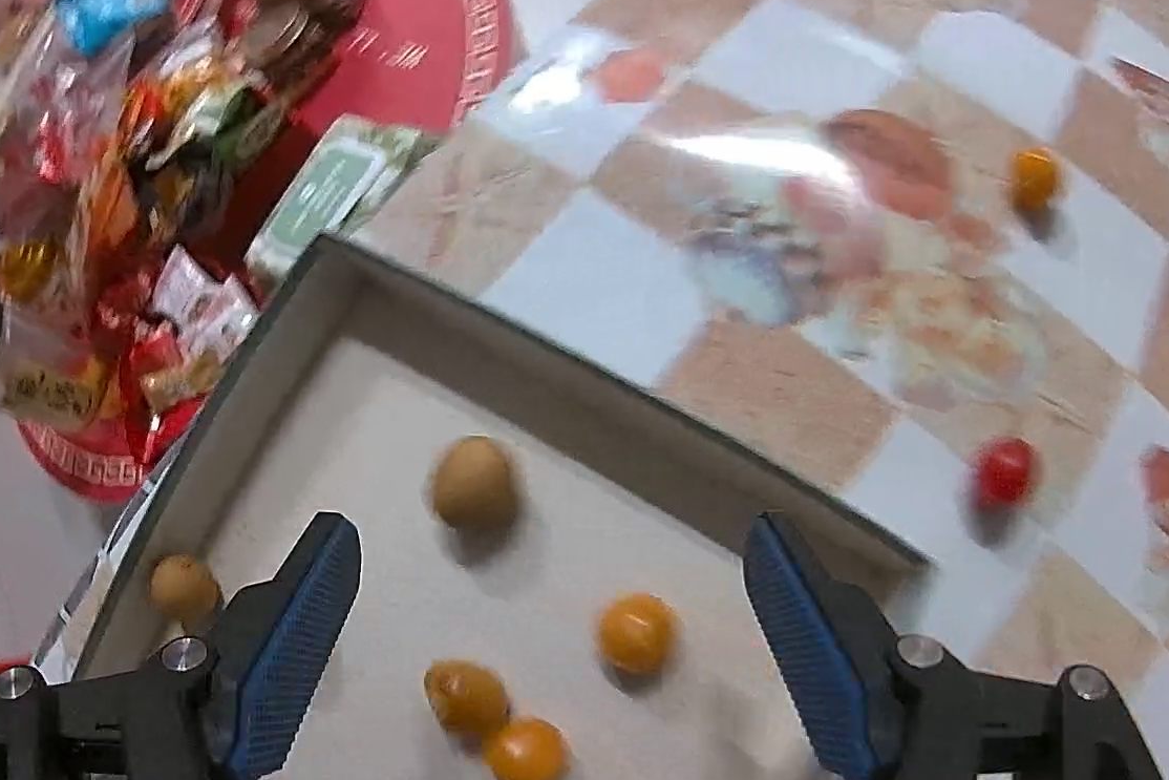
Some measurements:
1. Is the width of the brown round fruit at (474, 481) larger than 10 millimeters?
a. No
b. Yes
b
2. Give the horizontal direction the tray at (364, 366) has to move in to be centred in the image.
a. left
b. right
b
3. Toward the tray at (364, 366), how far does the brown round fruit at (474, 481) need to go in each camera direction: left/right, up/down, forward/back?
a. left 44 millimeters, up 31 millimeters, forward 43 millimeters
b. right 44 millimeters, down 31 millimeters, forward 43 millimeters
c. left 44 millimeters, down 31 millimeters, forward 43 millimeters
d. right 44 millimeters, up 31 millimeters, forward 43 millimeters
a
